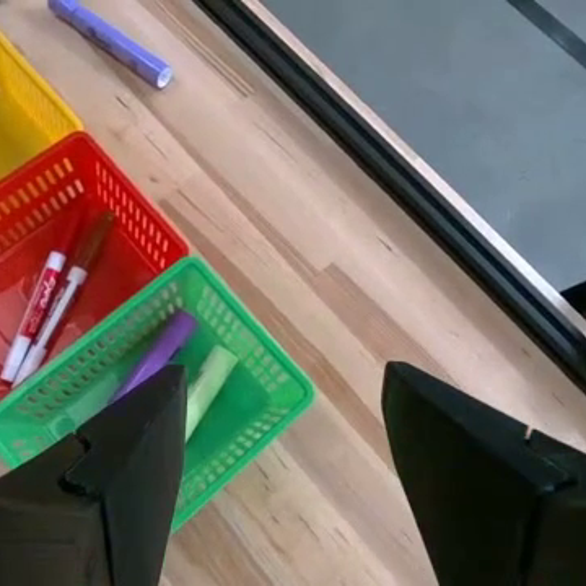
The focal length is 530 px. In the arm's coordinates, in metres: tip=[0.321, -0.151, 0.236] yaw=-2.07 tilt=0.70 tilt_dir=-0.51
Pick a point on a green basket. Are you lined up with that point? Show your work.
Green basket: at (266, 396)
Going straight down, the gripper lands at: (256, 441)
Offset right in the picture ≈ 0.008 m
Offset up in the picture ≈ 0.031 m
Picture right, in the arm's axes = (cos(yaw), sin(yaw)) = (cos(-2.07), sin(-2.07)) = (-0.479, -0.878)
Picture up, in the arm's axes = (-sin(yaw), cos(yaw)) = (0.878, -0.479)
Move = offset right × picture right + offset up × picture up = 0.008 × (-0.479, -0.878) + 0.031 × (0.878, -0.479) = (0.023, -0.022) m
Target = tip + move = (0.321, -0.151) + (0.023, -0.022) = (0.344, -0.173) m
Distance to move = √(0.023² + (-0.022)²) = 0.032 m
Lined up (within 0.02 m)? 0.032 ≥ 0.02, so no
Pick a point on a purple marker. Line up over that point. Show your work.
Purple marker: at (103, 33)
Going straight down, the gripper lands at: (256, 441)
Offset right in the picture ≈ -0.116 m
Offset up in the picture ≈ 0.307 m
Picture right, in the arm's axes = (cos(yaw), sin(yaw)) = (cos(-2.07), sin(-2.07)) = (-0.479, -0.878)
Picture up, in the arm's axes = (-sin(yaw), cos(yaw)) = (0.878, -0.479)
Move = offset right × picture right + offset up × picture up = -0.116 × (-0.479, -0.878) + 0.307 × (0.878, -0.479) = (0.325, -0.045) m
Target = tip + move = (0.321, -0.151) + (0.325, -0.045) = (0.646, -0.196) m
Distance to move = √(0.325² + (-0.045)²) = 0.328 m
Lined up already (within 0.02 m)? 0.328 ≥ 0.02, so no
